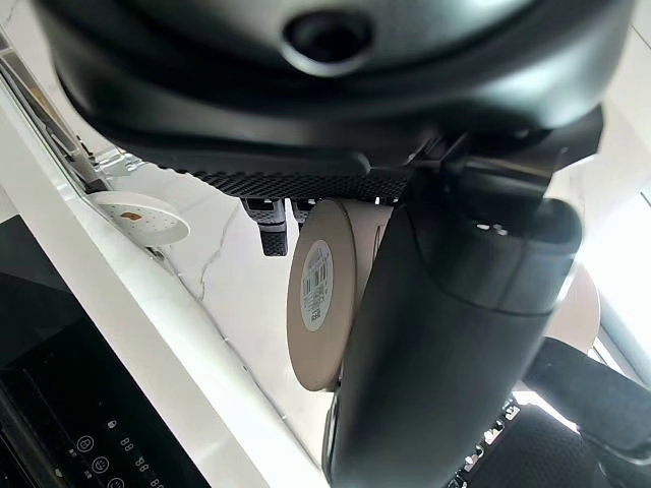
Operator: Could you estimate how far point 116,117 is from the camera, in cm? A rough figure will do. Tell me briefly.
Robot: Looking through the camera, point 116,117 is about 5 centimeters away.
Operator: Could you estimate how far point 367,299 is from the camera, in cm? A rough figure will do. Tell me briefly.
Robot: Looking through the camera, point 367,299 is about 8 centimeters away.
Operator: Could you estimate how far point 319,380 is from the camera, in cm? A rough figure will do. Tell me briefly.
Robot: Looking through the camera, point 319,380 is about 10 centimeters away.
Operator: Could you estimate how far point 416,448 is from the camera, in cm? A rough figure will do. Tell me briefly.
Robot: Looking through the camera, point 416,448 is about 8 centimeters away.
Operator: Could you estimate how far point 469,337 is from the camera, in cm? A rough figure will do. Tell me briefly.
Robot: Looking through the camera, point 469,337 is about 6 centimeters away.
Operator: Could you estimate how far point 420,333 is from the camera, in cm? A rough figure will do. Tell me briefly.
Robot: Looking through the camera, point 420,333 is about 6 centimeters away.
